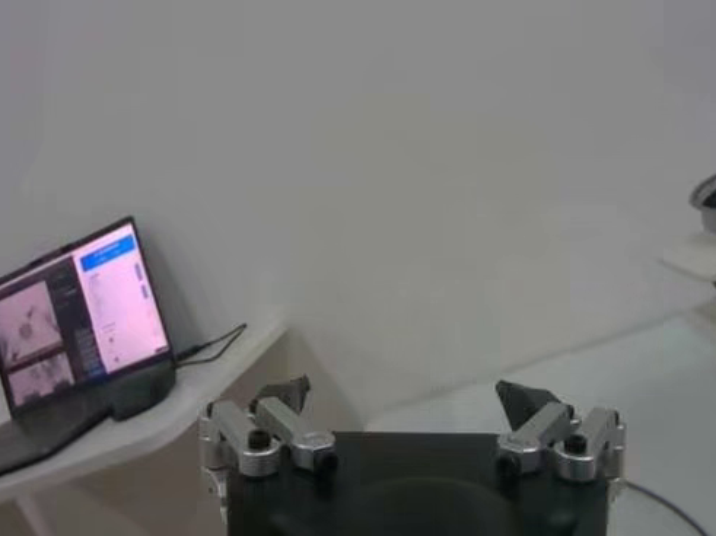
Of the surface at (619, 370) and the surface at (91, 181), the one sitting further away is the surface at (91, 181).
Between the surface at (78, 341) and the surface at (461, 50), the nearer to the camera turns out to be the surface at (461, 50).
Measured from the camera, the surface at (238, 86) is 27.9 inches away.
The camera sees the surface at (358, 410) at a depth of 31.5 inches.
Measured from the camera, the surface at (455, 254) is 27.7 inches away.
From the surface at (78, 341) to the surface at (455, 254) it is 24.7 inches.
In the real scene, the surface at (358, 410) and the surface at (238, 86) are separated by 21.2 inches, point to point.
